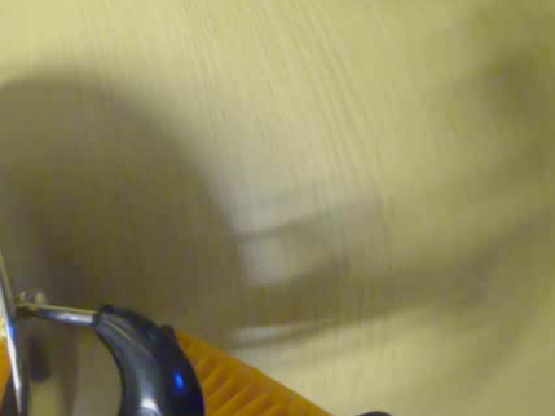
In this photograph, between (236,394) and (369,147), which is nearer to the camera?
(236,394)

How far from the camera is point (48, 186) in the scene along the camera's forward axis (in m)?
0.21

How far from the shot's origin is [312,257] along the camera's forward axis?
0.659ft

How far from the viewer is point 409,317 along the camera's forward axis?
0.647ft

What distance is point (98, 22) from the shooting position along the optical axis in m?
0.21

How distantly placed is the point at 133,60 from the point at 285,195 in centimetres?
11.9

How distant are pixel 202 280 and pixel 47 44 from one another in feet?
0.62

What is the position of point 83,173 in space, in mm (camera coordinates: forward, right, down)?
(210, -107, -21)

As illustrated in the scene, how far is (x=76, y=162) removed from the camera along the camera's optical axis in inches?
8.29

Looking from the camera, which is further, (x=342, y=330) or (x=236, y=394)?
(x=342, y=330)

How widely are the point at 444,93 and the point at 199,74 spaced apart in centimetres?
12.9

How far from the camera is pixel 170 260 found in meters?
0.21

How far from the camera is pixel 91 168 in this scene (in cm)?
21.0

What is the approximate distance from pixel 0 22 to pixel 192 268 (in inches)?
9.22

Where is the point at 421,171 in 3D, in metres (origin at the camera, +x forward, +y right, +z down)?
(0.195, 0.072, -0.017)

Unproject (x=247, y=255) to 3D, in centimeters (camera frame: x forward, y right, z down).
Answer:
(20.3, -1.4, 2.6)

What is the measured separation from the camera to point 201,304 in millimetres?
206

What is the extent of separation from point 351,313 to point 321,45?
0.484 ft

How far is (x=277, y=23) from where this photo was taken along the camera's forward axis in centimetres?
19.9

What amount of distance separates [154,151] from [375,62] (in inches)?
5.01

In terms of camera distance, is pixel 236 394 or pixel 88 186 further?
pixel 88 186
